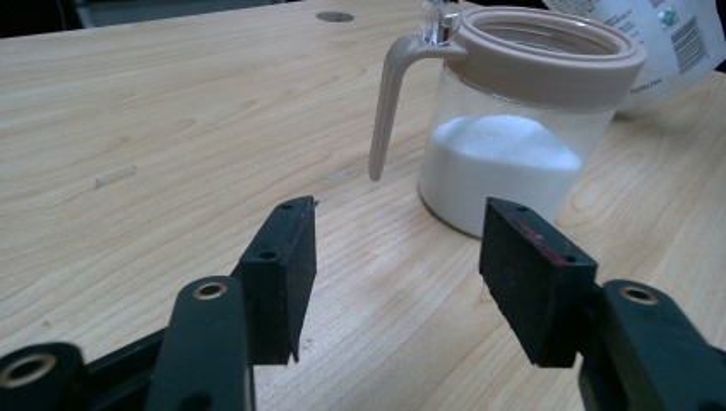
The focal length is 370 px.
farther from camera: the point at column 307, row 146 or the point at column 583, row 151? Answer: the point at column 307, row 146
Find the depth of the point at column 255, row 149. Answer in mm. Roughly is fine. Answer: approximately 238 millimetres
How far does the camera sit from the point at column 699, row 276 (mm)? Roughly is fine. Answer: approximately 183 millimetres
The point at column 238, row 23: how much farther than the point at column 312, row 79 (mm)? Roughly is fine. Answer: approximately 104 millimetres
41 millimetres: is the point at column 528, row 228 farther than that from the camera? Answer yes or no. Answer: yes
